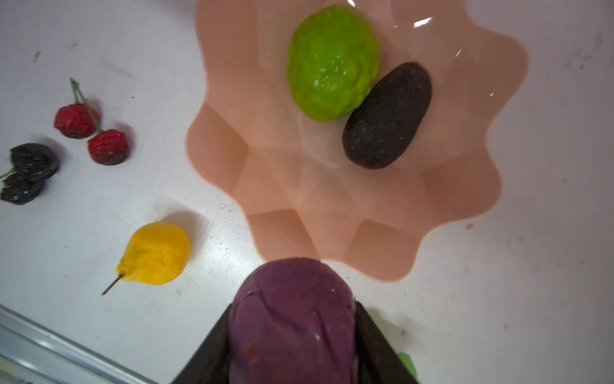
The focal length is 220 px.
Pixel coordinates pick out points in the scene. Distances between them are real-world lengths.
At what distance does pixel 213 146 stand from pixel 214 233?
0.330 ft

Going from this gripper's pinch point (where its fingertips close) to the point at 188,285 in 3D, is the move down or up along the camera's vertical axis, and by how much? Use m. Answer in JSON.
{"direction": "down", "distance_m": 0.046}

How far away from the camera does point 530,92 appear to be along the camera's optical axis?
8.97 inches

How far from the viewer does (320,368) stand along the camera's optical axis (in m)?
0.067

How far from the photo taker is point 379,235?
0.193 metres

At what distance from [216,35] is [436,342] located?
0.365 metres

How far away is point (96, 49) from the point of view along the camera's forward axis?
20.6 cm

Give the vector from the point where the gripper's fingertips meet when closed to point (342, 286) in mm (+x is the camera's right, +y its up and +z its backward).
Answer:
(19, 16, 10)

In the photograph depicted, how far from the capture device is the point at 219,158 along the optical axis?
16.7 cm

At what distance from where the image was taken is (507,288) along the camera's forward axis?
9.81 inches

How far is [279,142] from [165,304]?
20.5 centimetres

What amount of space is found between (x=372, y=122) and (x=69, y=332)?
1.212ft

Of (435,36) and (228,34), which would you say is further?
(435,36)

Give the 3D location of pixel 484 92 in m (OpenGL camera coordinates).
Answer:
(0.155, 0.076, -0.176)

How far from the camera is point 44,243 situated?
0.223m

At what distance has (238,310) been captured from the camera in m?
0.079

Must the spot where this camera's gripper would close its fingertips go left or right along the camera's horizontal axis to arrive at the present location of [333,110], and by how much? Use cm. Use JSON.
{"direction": "right", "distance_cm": 3.0}

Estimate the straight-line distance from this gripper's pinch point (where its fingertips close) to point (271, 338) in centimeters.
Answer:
2.6

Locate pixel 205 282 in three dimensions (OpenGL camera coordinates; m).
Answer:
(-0.098, -0.093, -0.235)

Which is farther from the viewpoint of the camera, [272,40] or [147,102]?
[147,102]

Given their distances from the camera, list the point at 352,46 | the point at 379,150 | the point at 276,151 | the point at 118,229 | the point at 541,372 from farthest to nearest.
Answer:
the point at 541,372, the point at 118,229, the point at 276,151, the point at 379,150, the point at 352,46

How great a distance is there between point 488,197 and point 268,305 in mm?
189

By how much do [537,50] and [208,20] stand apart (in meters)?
0.323

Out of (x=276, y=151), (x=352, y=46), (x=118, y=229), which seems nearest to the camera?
(x=352, y=46)

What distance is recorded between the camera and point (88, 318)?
23.3 cm

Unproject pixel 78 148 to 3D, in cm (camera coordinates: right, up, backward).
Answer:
(-21.7, 4.1, -21.5)

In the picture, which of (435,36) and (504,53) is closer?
(504,53)
